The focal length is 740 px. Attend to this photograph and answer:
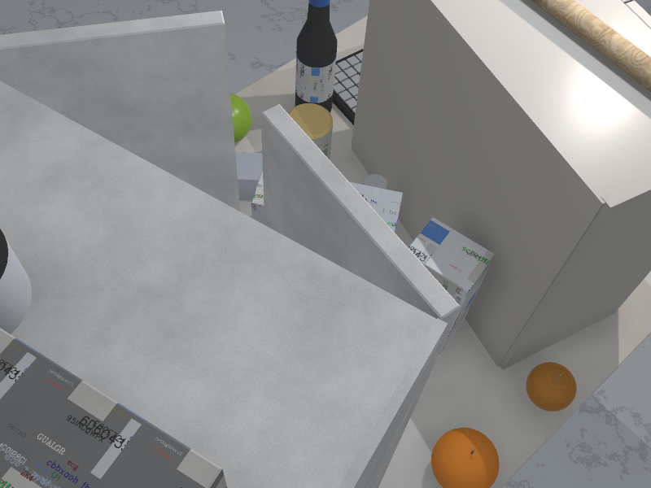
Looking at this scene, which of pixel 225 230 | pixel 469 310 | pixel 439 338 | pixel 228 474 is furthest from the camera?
pixel 469 310

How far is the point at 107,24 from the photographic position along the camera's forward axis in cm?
50.0

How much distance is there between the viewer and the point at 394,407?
1.207 feet

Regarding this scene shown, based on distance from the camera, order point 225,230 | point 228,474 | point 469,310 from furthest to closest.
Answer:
point 469,310, point 225,230, point 228,474

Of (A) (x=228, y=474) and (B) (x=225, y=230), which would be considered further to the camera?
(B) (x=225, y=230)

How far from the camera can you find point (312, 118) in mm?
1027

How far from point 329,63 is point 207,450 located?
82.6cm

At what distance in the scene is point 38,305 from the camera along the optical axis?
388 millimetres

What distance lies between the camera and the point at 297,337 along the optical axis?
15.19 inches

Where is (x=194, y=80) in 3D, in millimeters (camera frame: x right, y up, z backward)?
(-97, 121, -546)

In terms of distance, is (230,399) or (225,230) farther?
(225,230)

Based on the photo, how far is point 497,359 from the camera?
96.8cm

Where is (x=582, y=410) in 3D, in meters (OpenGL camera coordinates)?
(0.591, -0.383, -1.702)

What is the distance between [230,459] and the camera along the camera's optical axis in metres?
0.351

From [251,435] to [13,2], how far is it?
2.331 meters

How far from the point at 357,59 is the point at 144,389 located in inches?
37.91

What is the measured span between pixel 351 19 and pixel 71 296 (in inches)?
83.11

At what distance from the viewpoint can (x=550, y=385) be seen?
2.979ft

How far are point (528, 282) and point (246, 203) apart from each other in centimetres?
44.8

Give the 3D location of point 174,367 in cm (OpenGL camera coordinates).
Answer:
(-7.6, -6.2, -37.4)

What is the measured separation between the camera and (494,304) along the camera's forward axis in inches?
36.15

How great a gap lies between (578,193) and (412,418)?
387 millimetres
